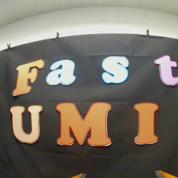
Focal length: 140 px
[request] Pick the farther one: the spot at <46, 146> or the spot at <103, 30>.
[reply] The spot at <103, 30>, I'd say.
[request] Which is the more distant of the spot at <142, 36> and the spot at <161, 88>?
[reply] The spot at <142, 36> is the farther one.
[request] What depth does the camera see the spot at <28, 162> at?
[reply] Estimated at 88.2 cm.
[request] Length of the straight line joining the spot at <47, 142> and the spot at <46, 146>?
[reply] Somewhere around 3.4 cm.
